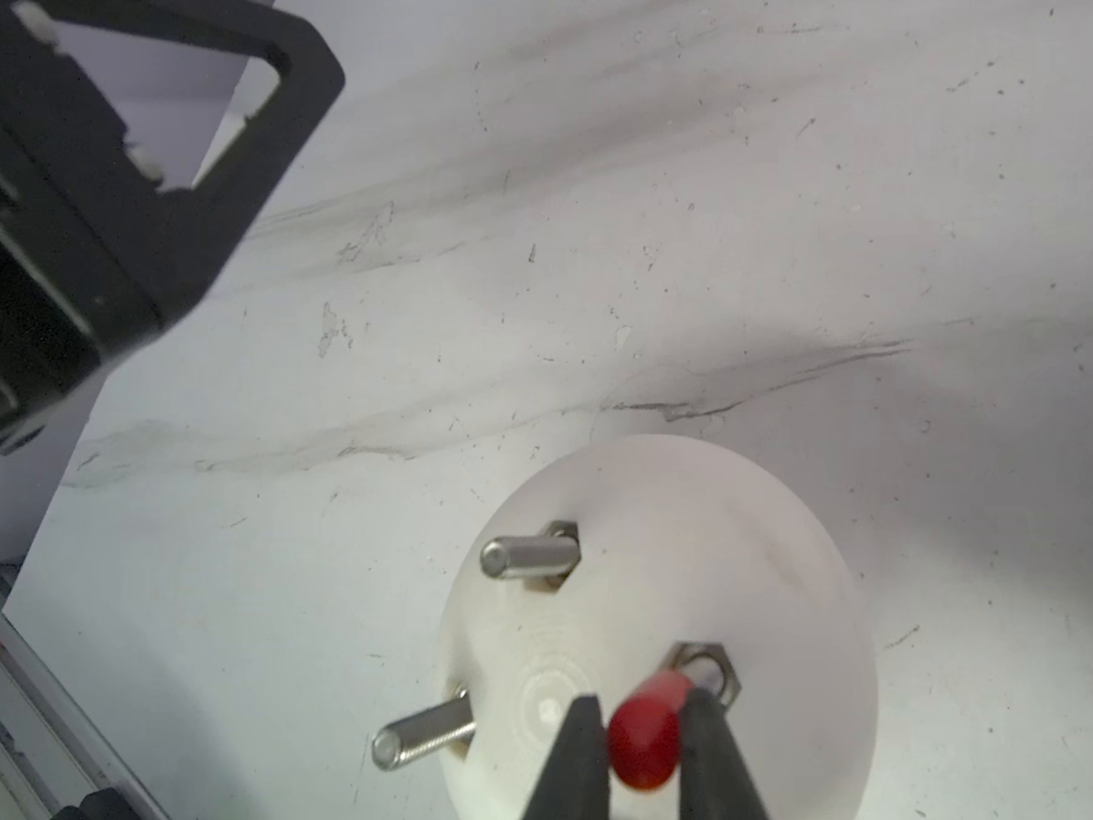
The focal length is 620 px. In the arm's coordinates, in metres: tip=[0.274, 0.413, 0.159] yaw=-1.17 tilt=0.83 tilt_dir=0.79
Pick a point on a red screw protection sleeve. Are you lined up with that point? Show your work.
Red screw protection sleeve: at (644, 741)
Going straight down, the gripper lands at: (639, 726)
Error right in the image: about 0.004 m
Error up in the image: about 0.000 m
Image right, in the arm's axes = (cos(yaw), sin(yaw)) = (cos(-1.17), sin(-1.17)) = (0.390, -0.921)
Image up, in the arm's axes = (-sin(yaw), cos(yaw)) = (0.921, 0.390)
Move = error right * image right + error up * image up = 0.004 * (0.390, -0.921) + 0.000 * (0.921, 0.390) = (0.002, -0.004) m
Goal = tip + move = (0.274, 0.413) + (0.002, -0.004) = (0.276, 0.409) m
Length of the move = sqrt(0.002^2 + (-0.004)^2) = 0.004 m
Lined up (within 0.02 m)? 0.004 < 0.02, so yes
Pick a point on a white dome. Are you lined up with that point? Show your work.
White dome: at (766, 580)
Going straight down, the gripper lands at: (639, 726)
Error right in the image: about 0.013 m
Error up in the image: about 0.020 m
Image right, in the arm's axes = (cos(yaw), sin(yaw)) = (cos(-1.17), sin(-1.17)) = (0.390, -0.921)
Image up, in the arm's axes = (-sin(yaw), cos(yaw)) = (0.921, 0.390)
Move = error right * image right + error up * image up = 0.013 * (0.390, -0.921) + 0.020 * (0.921, 0.390) = (0.023, -0.004) m
Goal = tip + move = (0.274, 0.413) + (0.023, -0.004) = (0.297, 0.409) m
Length of the move = sqrt(0.023^2 + (-0.004)^2) = 0.023 m
Lined up (within 0.02 m)? 0.023 >= 0.02, so no
